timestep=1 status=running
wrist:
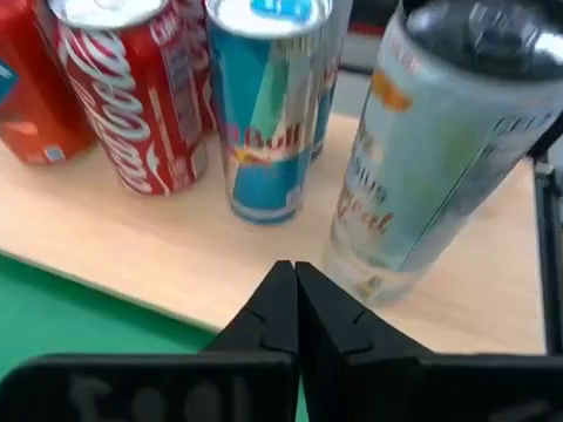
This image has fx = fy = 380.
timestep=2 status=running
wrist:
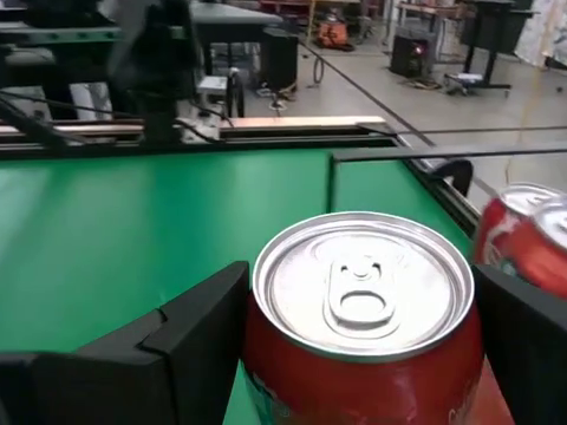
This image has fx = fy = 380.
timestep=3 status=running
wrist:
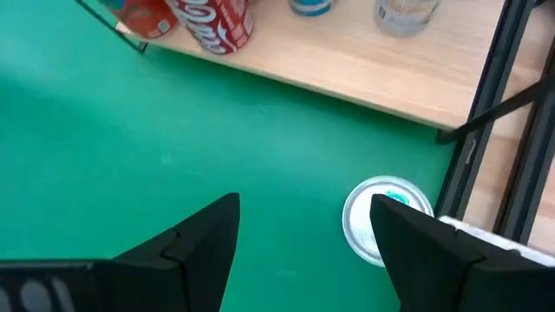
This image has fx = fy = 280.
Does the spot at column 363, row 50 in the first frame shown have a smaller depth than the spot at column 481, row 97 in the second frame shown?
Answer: Yes.
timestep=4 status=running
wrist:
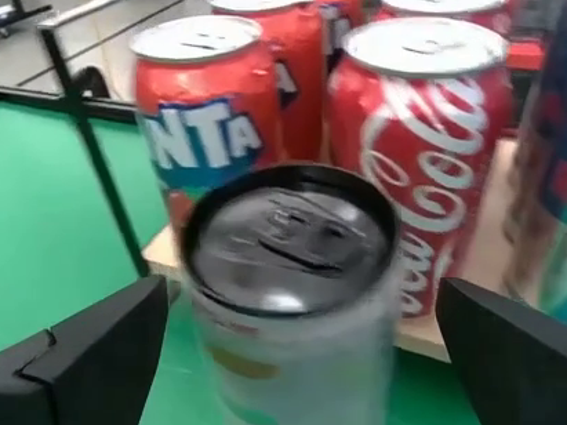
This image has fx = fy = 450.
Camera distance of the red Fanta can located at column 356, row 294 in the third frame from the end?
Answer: About 3.5 inches.
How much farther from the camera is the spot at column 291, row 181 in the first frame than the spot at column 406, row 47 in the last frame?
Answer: 2.2 inches.
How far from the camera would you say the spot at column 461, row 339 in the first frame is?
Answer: About 8.3 inches.
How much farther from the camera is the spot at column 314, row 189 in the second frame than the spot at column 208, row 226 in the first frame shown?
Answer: 11.5 inches.
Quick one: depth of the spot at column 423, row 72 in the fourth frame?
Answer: About 5.7 inches.
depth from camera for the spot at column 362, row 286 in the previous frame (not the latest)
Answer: About 10.7 inches.
